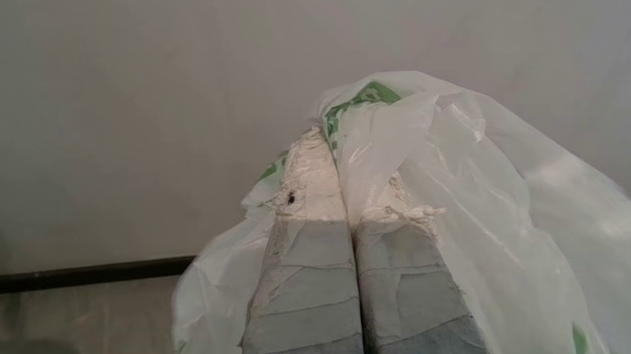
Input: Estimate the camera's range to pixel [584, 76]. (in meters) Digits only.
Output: 0.653
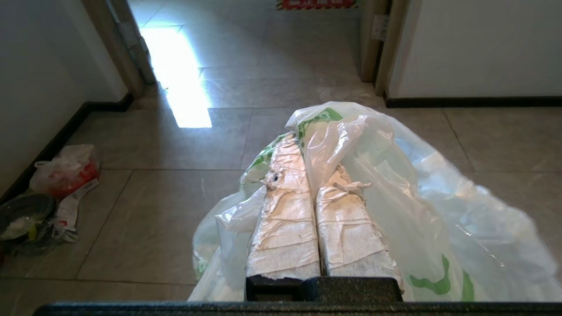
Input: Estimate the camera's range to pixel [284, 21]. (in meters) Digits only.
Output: 1.974
